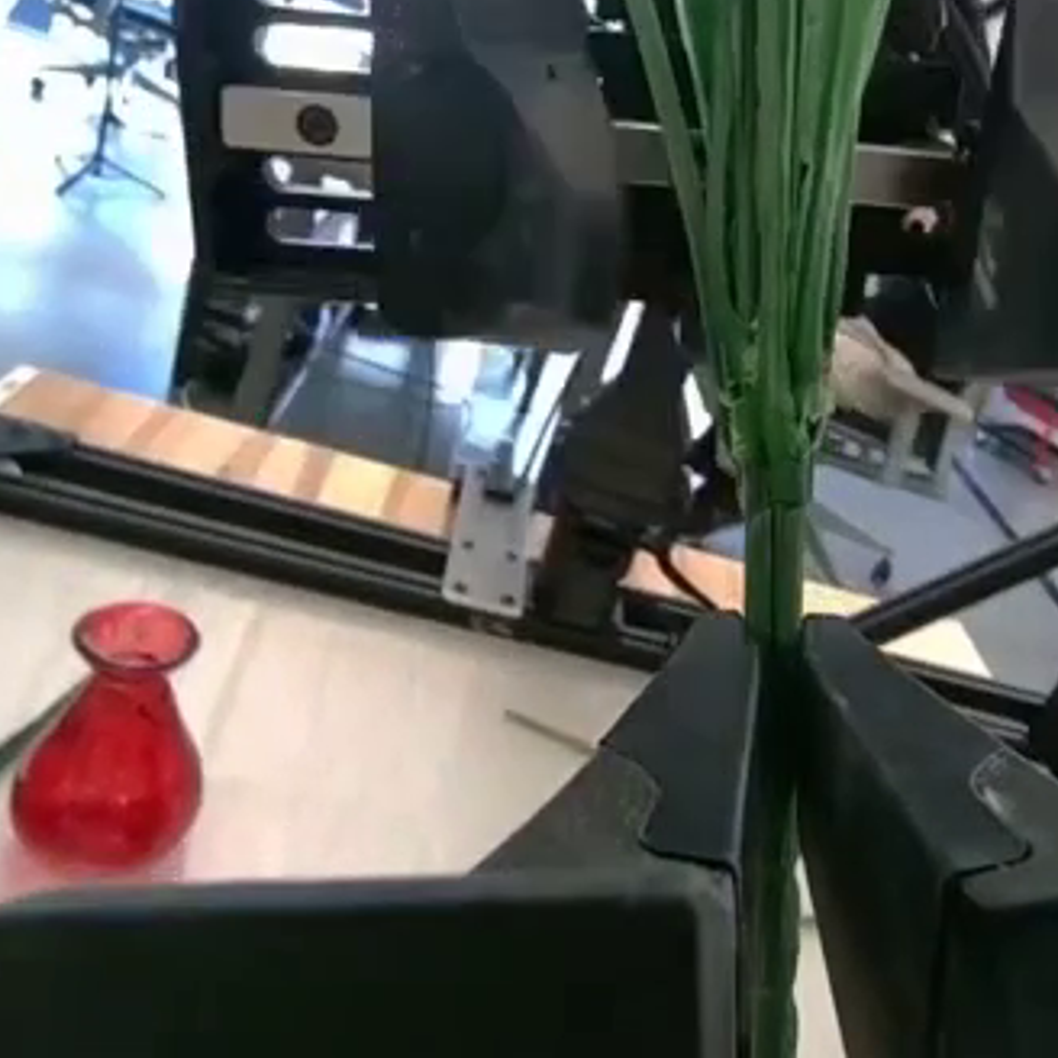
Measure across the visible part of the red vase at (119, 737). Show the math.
True size ≈ 5.3 cm
Edge pixels: (65, 716), (197, 767)
Size in pixels = √((197 - 65)² + (767 - 716)²) = 142 px
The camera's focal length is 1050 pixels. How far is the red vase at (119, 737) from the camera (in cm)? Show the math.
Distance = focal length × true size / size in pixels = 1050 × 5.3 / 142 = 39.2 cm
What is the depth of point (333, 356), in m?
2.961
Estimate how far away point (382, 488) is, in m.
0.769
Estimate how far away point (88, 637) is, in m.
0.385
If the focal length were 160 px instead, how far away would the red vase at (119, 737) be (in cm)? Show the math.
Distance = focal length × true size / size in pixels = 160 × 5.3 / 142 = 6.0 cm
